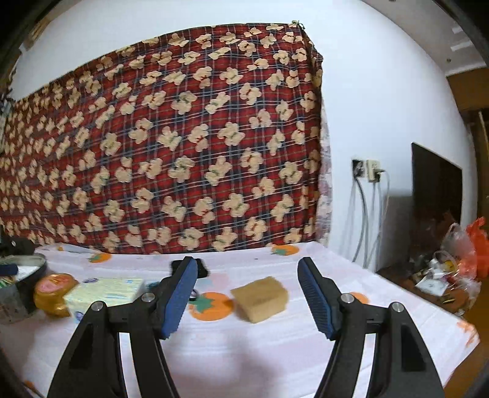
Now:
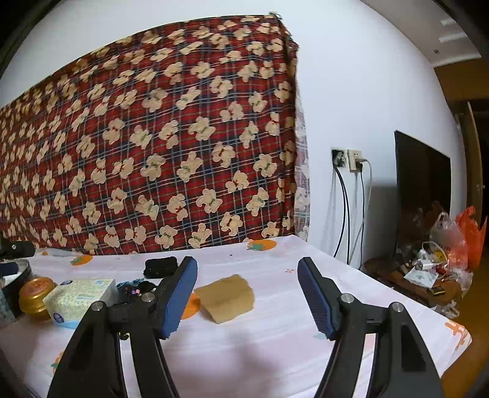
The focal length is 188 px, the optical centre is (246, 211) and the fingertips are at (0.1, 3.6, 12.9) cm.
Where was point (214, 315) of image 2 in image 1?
[250, 315]
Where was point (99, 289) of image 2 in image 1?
[129, 288]
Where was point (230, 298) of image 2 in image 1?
[265, 299]
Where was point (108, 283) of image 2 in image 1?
[139, 283]
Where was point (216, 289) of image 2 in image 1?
[251, 290]
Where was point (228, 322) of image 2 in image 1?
[262, 322]
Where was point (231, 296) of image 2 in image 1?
[266, 297]
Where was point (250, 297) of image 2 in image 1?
[285, 298]
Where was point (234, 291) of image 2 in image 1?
[269, 293]
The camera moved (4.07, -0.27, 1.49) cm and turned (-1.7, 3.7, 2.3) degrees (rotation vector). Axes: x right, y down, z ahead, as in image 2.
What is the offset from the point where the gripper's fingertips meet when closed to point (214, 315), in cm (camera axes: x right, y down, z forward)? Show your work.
In image 1: (250, 315)
Lens distortion: too large to triangulate
Depth by eye: about 22.5 cm
Right of the camera: about -4.4 cm
Down from the camera: about 14.1 cm
From the fingertips = (right, down, depth) - fingertips = (-4.4, 14.1, 22.5) - (0.1, 3.6, 12.9) = (-4.5, 10.5, 9.6) cm
Would the fingertips close on that exact spot? no
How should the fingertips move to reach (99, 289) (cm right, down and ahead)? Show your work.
In image 1: (129, 288)
Lens distortion: too large to triangulate
Depth by eye: about 20.4 cm
Right of the camera: about -22.7 cm
Down from the camera: about 12.0 cm
From the fingertips = (right, down, depth) - fingertips = (-22.7, 12.0, 20.4) - (0.1, 3.6, 12.9) = (-22.8, 8.4, 7.5) cm
Would the fingertips close on that exact spot? no
